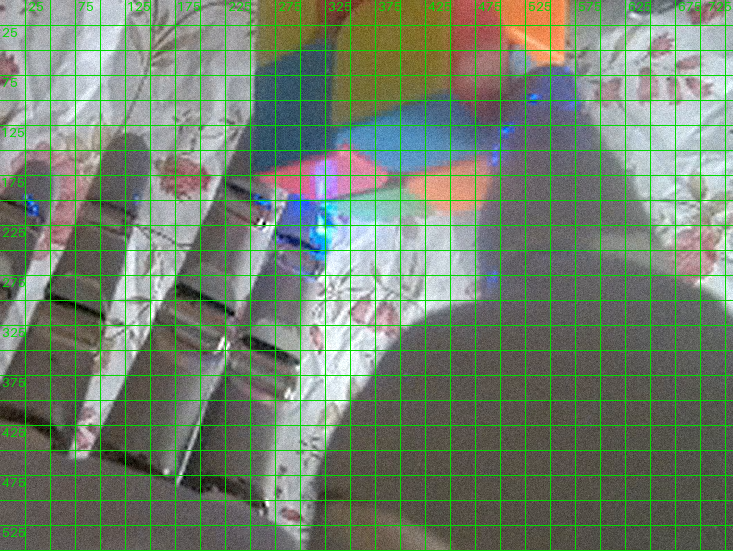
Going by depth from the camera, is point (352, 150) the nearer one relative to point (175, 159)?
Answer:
Yes
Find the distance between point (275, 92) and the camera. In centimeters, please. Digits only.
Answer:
14.2
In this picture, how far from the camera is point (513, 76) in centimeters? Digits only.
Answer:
13.6
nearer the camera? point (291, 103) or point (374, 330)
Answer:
point (291, 103)
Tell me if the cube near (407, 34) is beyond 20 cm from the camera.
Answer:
No
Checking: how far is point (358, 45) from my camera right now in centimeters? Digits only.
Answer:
12.9
